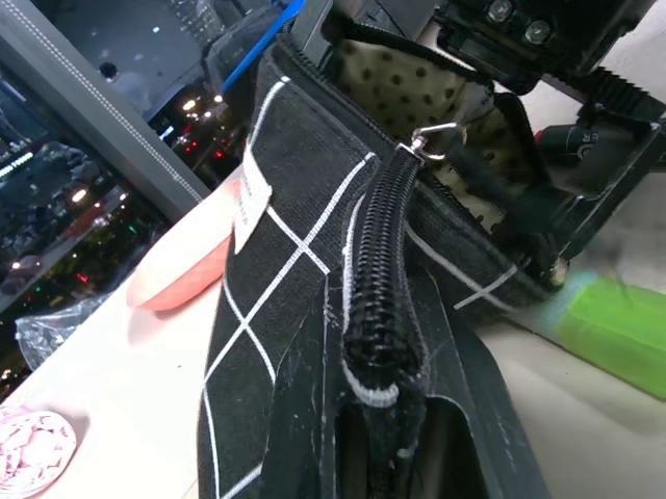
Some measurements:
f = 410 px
Input: please estimate depth for pixel [559, 420]
I need it in centimetres.
Output: 11.0
Input: please estimate depth for pixel [394, 161]
I need it in centimetres.
Output: 9.2
Input: please estimate depth for pixel [575, 208]
I need it in centimetres.
Output: 11.4
Input: please estimate depth for pixel [57, 449]
I need it in centimetres.
Output: 26.2
Input: please estimate depth for pixel [403, 451]
I need it in centimetres.
Output: 5.8
